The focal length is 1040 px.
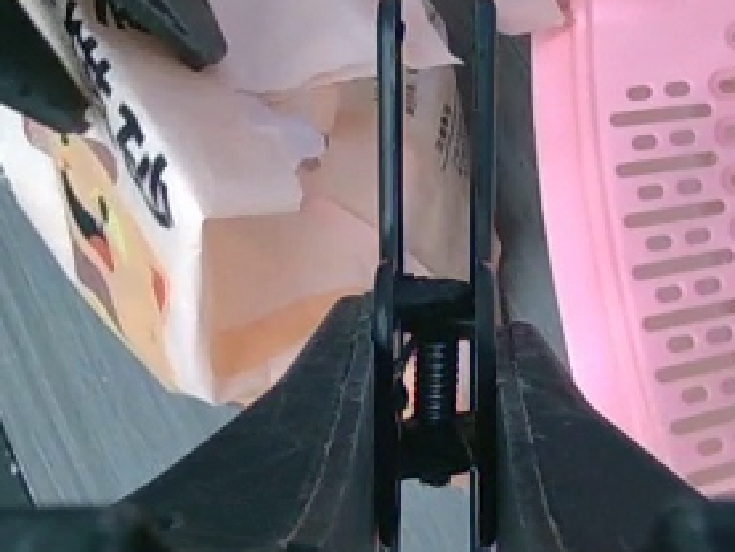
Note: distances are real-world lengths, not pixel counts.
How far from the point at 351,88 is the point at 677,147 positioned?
0.09 m

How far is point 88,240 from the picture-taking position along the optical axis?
1.041 ft

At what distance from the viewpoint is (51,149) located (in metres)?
0.32

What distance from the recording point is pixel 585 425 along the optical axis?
0.329 feet

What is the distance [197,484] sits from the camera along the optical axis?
88 millimetres

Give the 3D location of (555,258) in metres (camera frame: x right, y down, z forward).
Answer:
(0.051, -0.005, 0.280)

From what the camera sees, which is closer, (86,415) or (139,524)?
(139,524)

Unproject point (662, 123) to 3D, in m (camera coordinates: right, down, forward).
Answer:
(0.076, -0.039, 0.260)

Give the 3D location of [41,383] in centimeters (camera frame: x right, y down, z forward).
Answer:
(-14.0, 4.6, 46.5)

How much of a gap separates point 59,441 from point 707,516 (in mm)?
453

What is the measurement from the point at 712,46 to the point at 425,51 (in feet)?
0.24

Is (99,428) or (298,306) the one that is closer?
(298,306)

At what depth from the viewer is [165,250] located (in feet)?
0.81

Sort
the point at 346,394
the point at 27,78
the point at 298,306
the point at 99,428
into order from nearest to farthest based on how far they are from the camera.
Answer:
1. the point at 346,394
2. the point at 27,78
3. the point at 298,306
4. the point at 99,428

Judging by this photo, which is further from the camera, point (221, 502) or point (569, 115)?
point (569, 115)

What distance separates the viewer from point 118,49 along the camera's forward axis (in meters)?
0.23

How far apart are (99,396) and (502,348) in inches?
13.84

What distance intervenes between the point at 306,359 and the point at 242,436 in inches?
1.02

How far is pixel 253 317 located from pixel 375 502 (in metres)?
0.16

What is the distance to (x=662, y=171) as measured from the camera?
0.26 m

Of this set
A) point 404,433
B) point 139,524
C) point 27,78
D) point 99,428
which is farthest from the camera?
point 99,428

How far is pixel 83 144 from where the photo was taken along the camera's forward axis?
0.933ft

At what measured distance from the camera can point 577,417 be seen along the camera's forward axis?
0.337 ft
